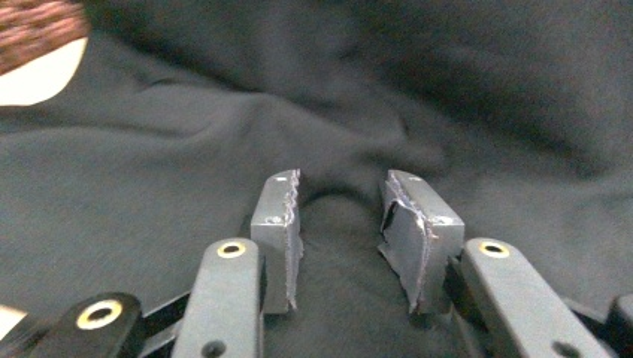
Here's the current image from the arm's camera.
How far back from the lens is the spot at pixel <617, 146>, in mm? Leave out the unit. 130
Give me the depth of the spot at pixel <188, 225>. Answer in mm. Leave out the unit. 138
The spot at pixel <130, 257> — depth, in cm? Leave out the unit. 12.3
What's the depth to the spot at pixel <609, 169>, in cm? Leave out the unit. 13.4
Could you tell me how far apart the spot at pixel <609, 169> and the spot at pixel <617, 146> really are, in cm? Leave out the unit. 1.0
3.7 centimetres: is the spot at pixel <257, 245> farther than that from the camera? Yep
